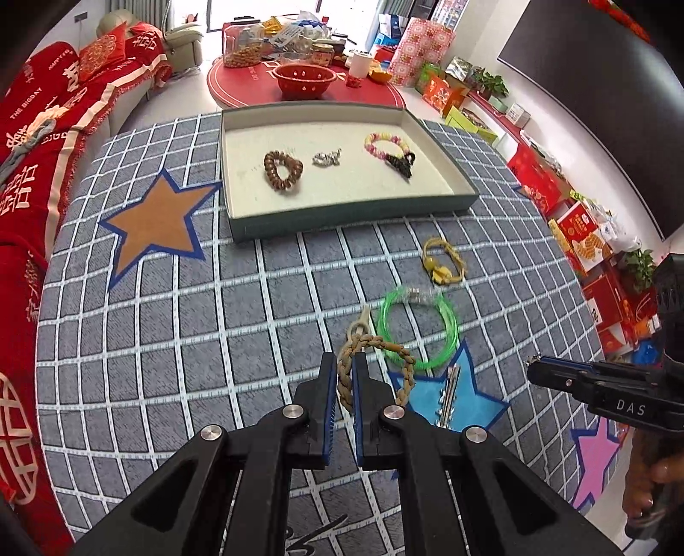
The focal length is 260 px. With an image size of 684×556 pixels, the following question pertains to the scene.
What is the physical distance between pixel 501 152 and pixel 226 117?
198.3 centimetres

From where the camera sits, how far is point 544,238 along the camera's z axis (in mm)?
346

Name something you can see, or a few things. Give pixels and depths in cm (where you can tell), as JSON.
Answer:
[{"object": "spiked silver clip", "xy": [449, 394], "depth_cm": 19.5}, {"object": "yellow cord bracelet", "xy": [443, 261]}, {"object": "green-walled tray", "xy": [351, 214], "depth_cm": 24.1}, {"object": "pink bead bracelet", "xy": [385, 143]}, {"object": "braided tan bracelet", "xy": [400, 357]}, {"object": "red round table", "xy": [249, 85], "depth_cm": 59.1}]

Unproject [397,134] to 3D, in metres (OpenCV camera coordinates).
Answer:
(0.083, -0.252, 0.361)

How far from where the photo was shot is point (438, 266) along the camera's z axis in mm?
257

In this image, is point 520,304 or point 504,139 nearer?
point 520,304

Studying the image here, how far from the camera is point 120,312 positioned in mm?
167

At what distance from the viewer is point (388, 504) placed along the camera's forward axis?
0.502ft

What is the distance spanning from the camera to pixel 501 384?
0.22m

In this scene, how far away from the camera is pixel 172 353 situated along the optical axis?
0.551 ft

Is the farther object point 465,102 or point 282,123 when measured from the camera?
point 465,102

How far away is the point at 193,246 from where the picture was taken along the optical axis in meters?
0.21

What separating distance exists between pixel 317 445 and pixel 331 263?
0.18m

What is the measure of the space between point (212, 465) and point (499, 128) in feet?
7.25

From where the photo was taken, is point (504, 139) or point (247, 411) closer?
point (247, 411)

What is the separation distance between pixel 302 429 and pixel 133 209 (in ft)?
0.95

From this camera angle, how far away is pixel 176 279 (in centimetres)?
19.4

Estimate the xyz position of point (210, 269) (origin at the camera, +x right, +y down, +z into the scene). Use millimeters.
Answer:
(-114, -20, 204)
